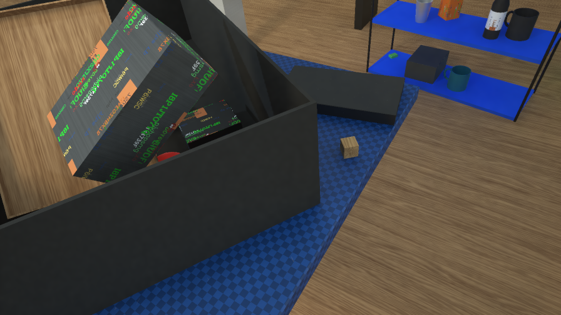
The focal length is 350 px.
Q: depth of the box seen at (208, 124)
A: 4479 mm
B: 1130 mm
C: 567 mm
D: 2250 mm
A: C
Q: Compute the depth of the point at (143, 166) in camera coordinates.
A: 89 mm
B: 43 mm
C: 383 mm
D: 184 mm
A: C
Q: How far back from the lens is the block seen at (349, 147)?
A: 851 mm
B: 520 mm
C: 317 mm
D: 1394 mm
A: B
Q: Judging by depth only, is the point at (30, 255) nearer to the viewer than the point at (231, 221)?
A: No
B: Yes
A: B
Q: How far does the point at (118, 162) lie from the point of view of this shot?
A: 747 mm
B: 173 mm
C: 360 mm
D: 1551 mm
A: C
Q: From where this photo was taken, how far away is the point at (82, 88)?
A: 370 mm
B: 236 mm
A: A
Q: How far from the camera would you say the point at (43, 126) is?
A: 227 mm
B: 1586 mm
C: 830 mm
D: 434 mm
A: D
